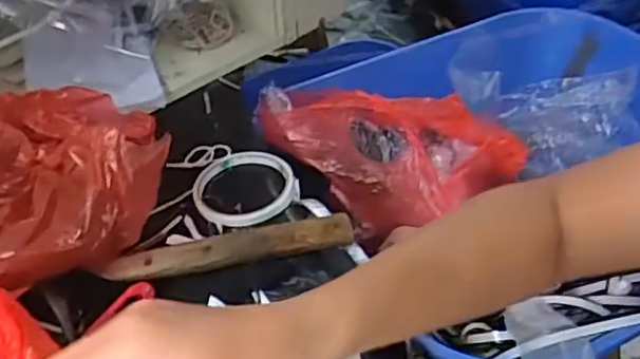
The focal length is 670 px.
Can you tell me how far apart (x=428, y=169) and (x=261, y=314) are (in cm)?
44.0

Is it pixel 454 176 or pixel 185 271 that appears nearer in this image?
pixel 185 271

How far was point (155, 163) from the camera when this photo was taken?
0.48 m

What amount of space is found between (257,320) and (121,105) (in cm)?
43.2

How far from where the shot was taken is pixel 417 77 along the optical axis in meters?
0.97

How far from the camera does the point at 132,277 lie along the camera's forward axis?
0.48 m

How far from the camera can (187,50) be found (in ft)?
2.41

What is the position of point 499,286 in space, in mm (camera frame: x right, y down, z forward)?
(99, 59, 369)

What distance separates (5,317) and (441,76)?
2.468 feet

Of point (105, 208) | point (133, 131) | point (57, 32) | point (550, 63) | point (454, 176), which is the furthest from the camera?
point (550, 63)

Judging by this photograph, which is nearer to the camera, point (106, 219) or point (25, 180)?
point (106, 219)

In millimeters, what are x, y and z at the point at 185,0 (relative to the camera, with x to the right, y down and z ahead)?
(-141, -188, 699)

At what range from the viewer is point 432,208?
2.290ft

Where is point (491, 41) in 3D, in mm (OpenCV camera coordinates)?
(254, -204, 986)

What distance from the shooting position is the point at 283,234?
0.51 metres

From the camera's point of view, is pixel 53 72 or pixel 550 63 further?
pixel 550 63

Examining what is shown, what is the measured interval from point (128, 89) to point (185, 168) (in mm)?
124

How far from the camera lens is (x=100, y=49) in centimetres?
65.8

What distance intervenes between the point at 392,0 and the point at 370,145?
61.95 inches

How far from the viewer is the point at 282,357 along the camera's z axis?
26.6 centimetres

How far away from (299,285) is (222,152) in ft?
0.57

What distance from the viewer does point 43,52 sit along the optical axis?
0.63 m

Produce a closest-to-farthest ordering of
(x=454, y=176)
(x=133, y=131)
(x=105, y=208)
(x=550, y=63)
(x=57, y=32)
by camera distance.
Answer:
1. (x=105, y=208)
2. (x=133, y=131)
3. (x=57, y=32)
4. (x=454, y=176)
5. (x=550, y=63)
